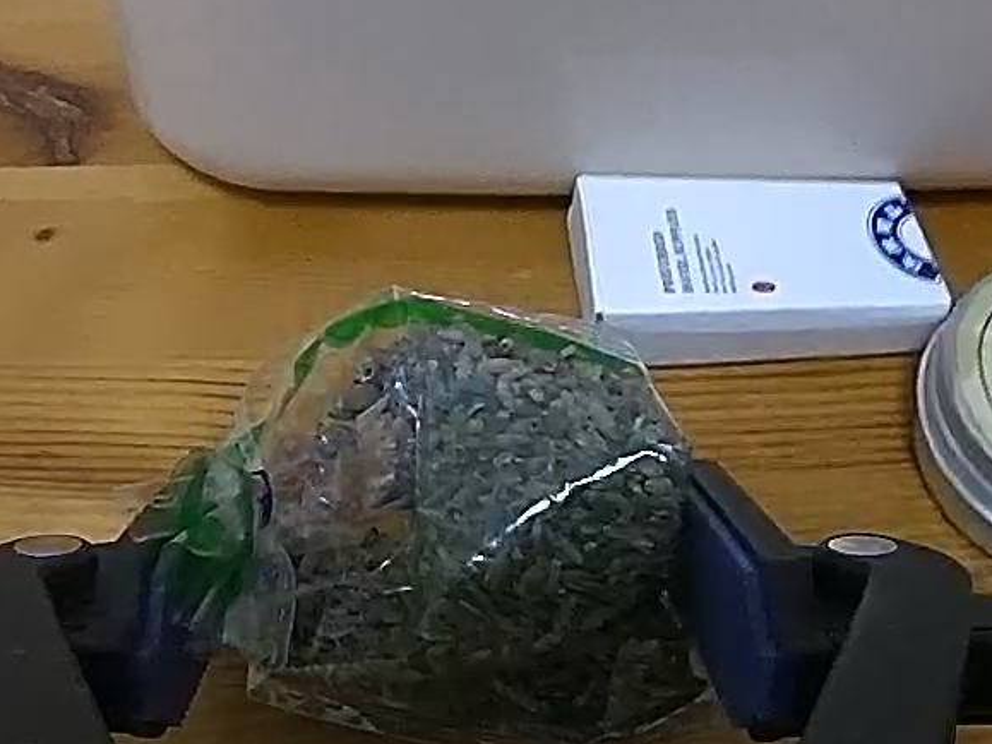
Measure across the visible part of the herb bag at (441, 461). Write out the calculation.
Physical size: about 4.9 cm
Edges: (398, 734), (467, 306)
Size in pixels = sqrt((467 - 398)^2 + (734 - 306)^2) = 434 px
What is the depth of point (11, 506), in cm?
18.1
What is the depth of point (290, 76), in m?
0.204
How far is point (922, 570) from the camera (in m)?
0.099
